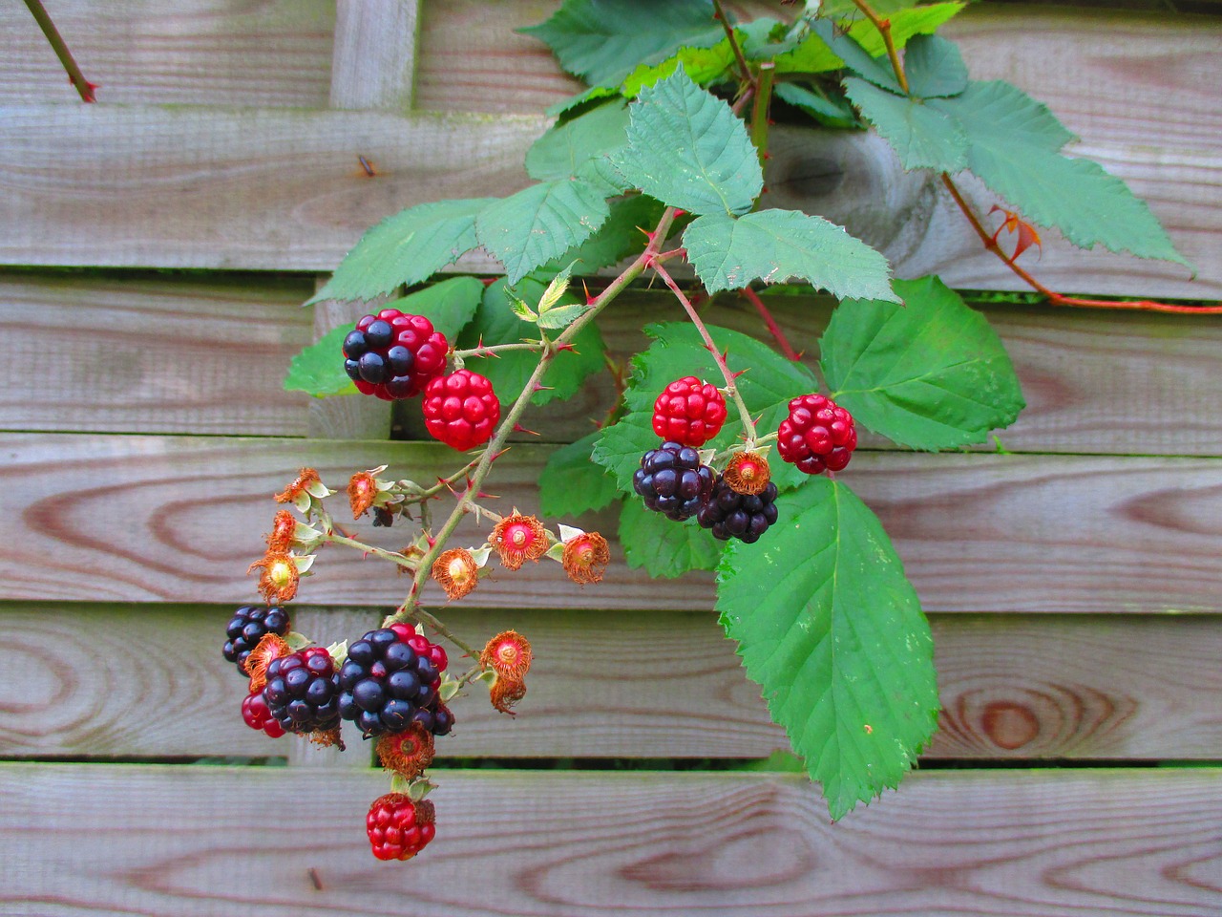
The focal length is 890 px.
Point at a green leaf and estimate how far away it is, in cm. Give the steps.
Pixel: (834, 642)
Edges: (790, 496), (878, 791)
Size in the image = sqrt((878 - 790)^2 + (791 - 496)^2) = 308 px
True size ≈ 7.4 cm
Depth = focal length * true size / size in the image = 890 * 7.4 / 308 = 21.4 cm
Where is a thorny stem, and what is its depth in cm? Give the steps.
Pixel: (511, 423)
Edges: (389, 621), (668, 206)
Size in the image = sqrt((668 - 389)^2 + (621 - 206)^2) = 500 px
True size ≈ 9.9 cm
Depth = focal length * true size / size in the image = 890 * 9.9 / 500 = 17.6 cm
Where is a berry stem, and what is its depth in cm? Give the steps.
Pixel: (715, 354)
Edges: (659, 265), (754, 443)
Size in the image = sqrt((754 - 659)^2 + (443 - 265)^2) = 202 px
True size ≈ 4.0 cm
Depth = focal length * true size / size in the image = 890 * 4.0 / 202 = 17.6 cm
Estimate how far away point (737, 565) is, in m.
0.216
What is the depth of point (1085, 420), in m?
0.298
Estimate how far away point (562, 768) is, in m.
0.299
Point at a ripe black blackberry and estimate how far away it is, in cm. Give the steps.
Pixel: (391, 681)
Edges: (359, 726), (423, 637)
Size in the image = sqrt((423 - 359)^2 + (726 - 637)^2) = 110 px
True size ≈ 2.0 cm
Depth = focal length * true size / size in the image = 890 * 2.0 / 110 = 16.2 cm
